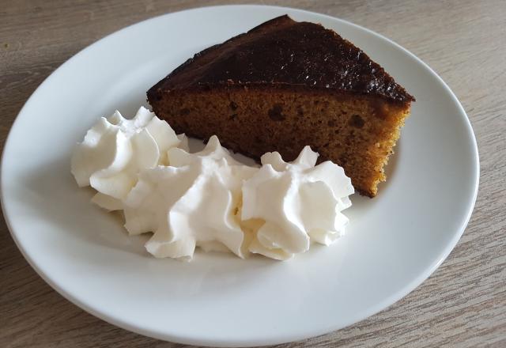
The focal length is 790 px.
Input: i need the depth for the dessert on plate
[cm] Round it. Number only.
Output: 35
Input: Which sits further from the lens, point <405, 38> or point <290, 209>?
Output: point <405, 38>
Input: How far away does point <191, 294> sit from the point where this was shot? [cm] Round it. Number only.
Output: 29
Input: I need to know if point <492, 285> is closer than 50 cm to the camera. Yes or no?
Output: Yes
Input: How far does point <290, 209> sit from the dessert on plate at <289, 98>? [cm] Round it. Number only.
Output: 6
